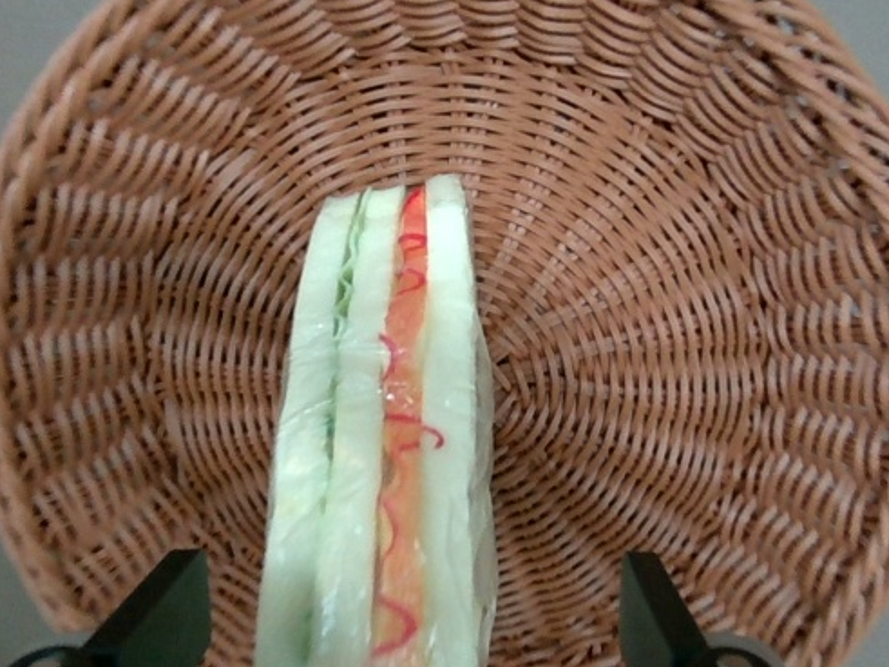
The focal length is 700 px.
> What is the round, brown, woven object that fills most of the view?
It is a wicker basket.
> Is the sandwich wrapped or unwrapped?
Wrapped in clear plastic
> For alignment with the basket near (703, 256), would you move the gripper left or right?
right
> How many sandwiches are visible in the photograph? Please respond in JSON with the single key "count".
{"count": 1}
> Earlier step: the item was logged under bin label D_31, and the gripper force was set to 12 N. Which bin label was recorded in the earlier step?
D_31
